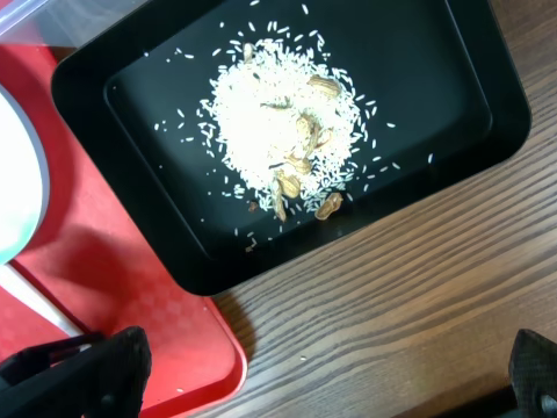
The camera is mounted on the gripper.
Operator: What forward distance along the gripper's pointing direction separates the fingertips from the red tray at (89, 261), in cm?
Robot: Approx. 20.3 cm.
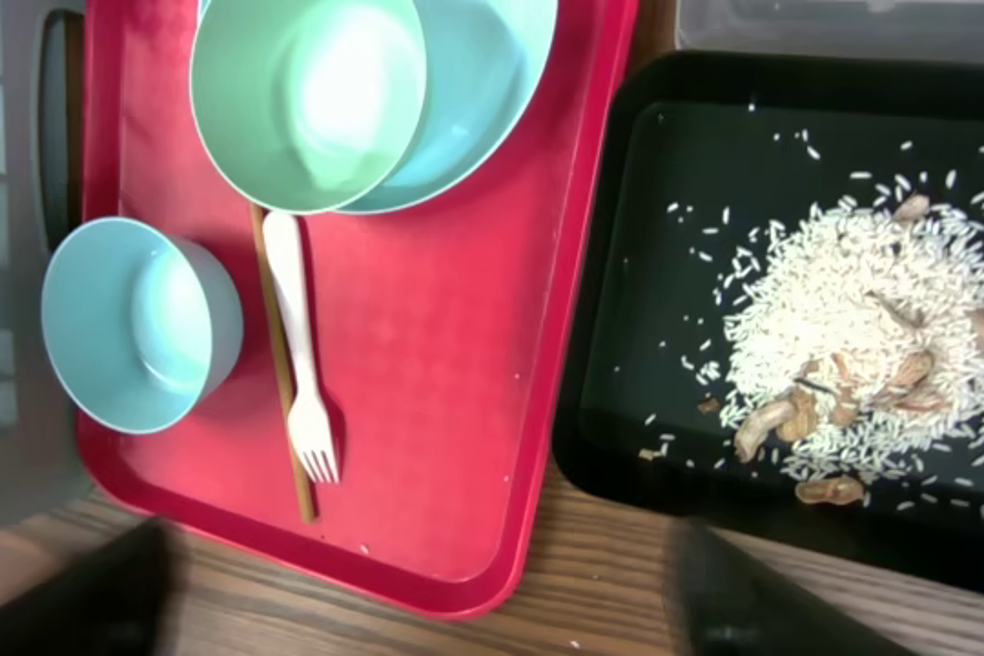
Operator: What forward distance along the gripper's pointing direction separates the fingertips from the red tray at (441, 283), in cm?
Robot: Approx. 21.8 cm.
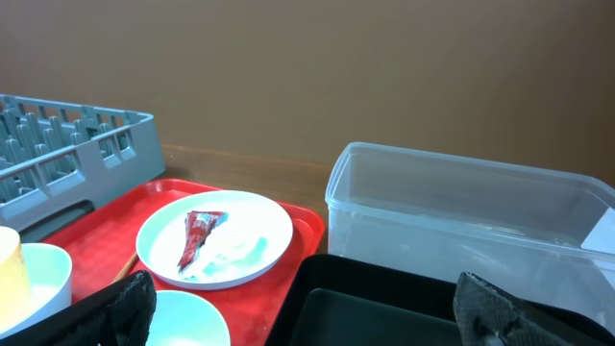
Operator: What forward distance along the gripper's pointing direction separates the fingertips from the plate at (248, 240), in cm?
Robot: Approx. 24.9 cm.
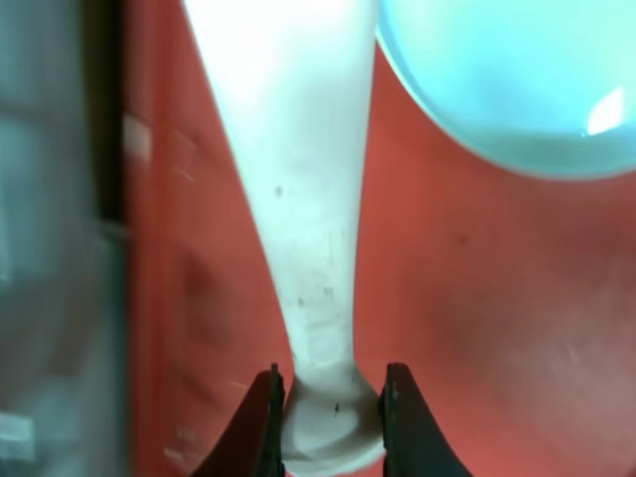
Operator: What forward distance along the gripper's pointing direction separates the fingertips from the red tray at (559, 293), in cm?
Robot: Approx. 11.1 cm.
